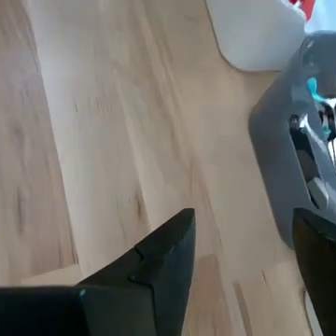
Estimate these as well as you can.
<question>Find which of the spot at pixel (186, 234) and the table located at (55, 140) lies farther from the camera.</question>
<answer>That's the table located at (55, 140).</answer>
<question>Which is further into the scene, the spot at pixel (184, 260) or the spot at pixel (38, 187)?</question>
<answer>The spot at pixel (38, 187) sits farther back.</answer>
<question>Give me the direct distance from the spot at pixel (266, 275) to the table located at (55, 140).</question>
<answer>Just about 6.5 inches.</answer>
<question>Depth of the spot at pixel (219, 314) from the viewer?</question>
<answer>The spot at pixel (219, 314) sits about 7.5 inches away.</answer>
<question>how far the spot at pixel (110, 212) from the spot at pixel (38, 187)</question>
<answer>Close to 1.7 inches.</answer>
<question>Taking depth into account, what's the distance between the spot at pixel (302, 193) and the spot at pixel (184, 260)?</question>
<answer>About 4.6 inches, straight-line.</answer>
